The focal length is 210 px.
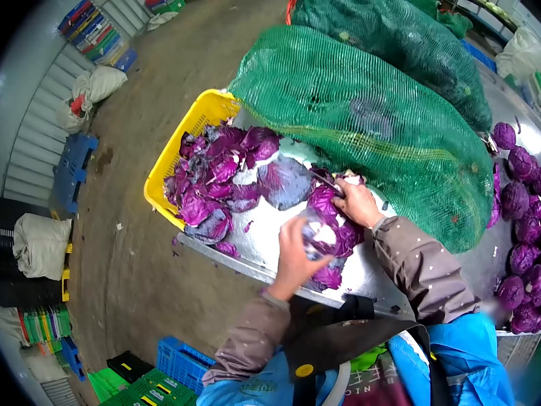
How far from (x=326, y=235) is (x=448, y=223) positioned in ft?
0.906

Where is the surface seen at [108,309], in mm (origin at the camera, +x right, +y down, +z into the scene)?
(-1766, 1113, 1476)

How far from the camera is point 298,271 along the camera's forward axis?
0.344 m

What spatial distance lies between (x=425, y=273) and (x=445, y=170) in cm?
26.0

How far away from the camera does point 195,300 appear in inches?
51.48

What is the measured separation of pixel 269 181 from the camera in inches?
18.97

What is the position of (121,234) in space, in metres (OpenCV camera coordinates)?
(-1.387, 0.279, 1.537)

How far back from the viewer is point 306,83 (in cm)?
39.0

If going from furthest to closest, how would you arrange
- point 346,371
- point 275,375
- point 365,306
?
1. point 365,306
2. point 275,375
3. point 346,371

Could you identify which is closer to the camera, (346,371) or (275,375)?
(346,371)

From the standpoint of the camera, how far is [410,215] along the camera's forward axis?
0.362 metres

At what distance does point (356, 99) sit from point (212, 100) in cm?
75.0

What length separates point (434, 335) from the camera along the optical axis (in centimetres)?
15.7

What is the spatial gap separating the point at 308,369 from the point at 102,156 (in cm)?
265.6

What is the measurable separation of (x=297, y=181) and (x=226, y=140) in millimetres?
233

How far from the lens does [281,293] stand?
0.342 metres

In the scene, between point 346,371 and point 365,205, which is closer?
point 346,371

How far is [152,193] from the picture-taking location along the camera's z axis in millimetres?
855

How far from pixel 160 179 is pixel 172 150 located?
147mm

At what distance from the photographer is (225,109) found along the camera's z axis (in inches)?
38.99

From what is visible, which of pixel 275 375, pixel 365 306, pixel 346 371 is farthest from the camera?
pixel 365 306

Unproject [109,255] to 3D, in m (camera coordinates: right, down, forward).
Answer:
(-1.626, 0.502, 1.559)
